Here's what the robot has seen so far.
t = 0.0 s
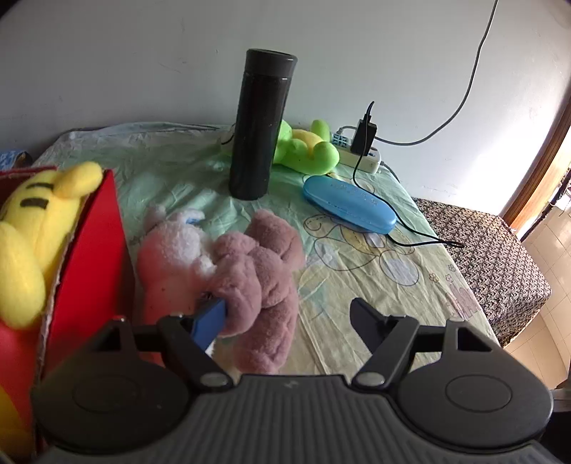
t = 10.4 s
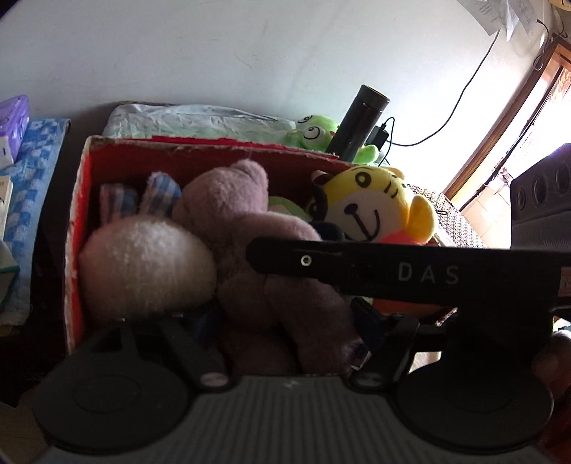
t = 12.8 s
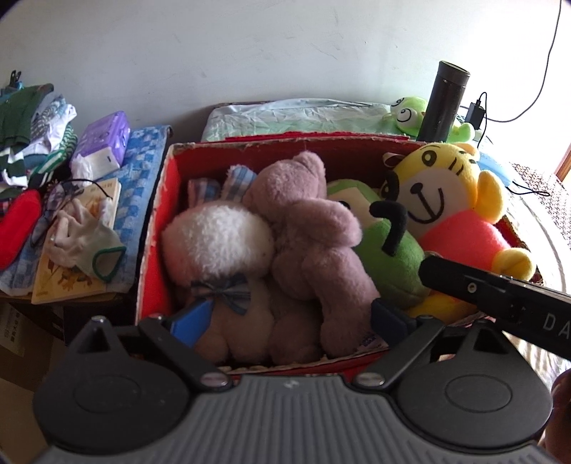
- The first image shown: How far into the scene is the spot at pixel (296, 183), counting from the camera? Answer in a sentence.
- The range from the camera to the spot at pixel (296, 183) is 42.5 cm.
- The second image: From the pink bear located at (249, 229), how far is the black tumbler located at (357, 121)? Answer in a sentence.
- The pink bear located at (249, 229) and the black tumbler located at (357, 121) sit about 39.3 cm from each other.
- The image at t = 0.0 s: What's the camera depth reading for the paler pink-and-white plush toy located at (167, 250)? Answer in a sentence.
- Judging by eye, the paler pink-and-white plush toy located at (167, 250) is 18.6 cm from the camera.
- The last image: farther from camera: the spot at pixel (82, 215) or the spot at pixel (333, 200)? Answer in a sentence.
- Comparing how far the spot at pixel (82, 215) and the spot at pixel (333, 200) are from the camera, the farther is the spot at pixel (82, 215).
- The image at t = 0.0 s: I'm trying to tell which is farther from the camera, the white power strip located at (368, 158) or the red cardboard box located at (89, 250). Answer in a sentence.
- Comparing the red cardboard box located at (89, 250) and the white power strip located at (368, 158), the more distant object is the white power strip.
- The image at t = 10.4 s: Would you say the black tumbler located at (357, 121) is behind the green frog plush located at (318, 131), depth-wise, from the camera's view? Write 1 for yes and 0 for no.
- 0
